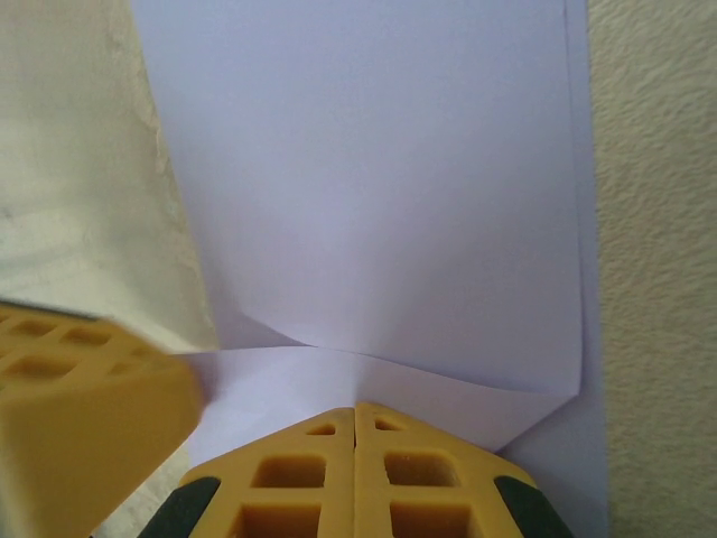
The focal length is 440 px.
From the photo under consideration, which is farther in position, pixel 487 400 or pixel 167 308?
pixel 167 308

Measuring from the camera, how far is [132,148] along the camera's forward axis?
131 mm

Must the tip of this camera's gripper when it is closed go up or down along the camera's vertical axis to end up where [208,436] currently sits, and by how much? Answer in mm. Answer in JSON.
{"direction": "down", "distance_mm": 22}

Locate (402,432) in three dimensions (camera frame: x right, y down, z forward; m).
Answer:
(0.008, 0.029, 0.078)

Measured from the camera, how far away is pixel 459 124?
0.061 metres

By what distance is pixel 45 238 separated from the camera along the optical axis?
9.00 inches

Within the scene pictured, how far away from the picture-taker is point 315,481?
0.073 metres

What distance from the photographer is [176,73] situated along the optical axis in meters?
0.105

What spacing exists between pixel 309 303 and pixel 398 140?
0.041 metres

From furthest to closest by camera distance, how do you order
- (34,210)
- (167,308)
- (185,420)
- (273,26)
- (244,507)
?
1. (34,210)
2. (167,308)
3. (185,420)
4. (273,26)
5. (244,507)

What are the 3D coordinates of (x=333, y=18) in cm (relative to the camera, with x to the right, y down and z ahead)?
(-0.4, -4.0, 7.1)

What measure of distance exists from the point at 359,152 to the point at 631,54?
4.0 centimetres

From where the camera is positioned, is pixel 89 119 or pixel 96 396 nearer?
pixel 96 396

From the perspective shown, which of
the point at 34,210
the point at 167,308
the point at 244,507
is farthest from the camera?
the point at 34,210

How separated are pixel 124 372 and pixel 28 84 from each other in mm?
157

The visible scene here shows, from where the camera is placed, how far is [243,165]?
0.097 m

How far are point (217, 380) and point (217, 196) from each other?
5.5 centimetres

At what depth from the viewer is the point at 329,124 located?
0.077 meters

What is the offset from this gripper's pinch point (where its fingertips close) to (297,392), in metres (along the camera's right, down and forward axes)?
(-0.015, -0.003, 0.012)

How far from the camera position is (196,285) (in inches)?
5.02

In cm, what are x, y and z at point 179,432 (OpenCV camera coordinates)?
(-4.0, 3.7, 9.9)

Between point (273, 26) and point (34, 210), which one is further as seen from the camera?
point (34, 210)

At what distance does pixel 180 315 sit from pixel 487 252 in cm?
10.9

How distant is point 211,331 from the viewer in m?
0.129

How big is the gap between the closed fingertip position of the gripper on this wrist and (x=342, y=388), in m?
0.009

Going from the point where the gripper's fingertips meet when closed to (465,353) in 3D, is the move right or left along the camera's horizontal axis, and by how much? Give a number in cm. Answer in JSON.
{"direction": "right", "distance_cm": 1.7}

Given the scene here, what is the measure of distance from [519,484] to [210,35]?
0.101 m
